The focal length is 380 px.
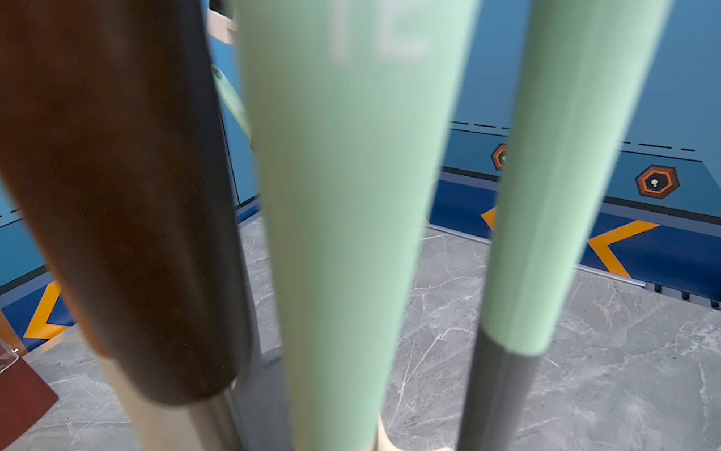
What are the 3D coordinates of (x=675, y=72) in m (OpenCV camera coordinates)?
(0.389, -0.175, 0.516)

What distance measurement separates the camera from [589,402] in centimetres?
38.8

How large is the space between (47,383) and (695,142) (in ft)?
2.770

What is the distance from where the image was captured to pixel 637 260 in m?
0.602

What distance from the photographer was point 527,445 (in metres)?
0.350

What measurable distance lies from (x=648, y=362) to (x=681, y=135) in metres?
0.286

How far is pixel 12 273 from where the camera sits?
17.35 inches

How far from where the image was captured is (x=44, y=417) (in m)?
0.368

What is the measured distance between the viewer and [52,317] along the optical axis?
1.607ft

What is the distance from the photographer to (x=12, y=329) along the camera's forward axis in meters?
0.451

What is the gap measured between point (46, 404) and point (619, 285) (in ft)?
2.353

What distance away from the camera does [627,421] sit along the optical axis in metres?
0.371

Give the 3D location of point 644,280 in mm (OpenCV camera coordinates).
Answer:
(426, 80, 604)

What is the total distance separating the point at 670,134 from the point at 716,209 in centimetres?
11.0

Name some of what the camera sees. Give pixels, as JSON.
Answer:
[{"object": "dark wooden-handled utensil", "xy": [81, 154]}, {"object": "mint-handled utensil", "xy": [353, 154]}]
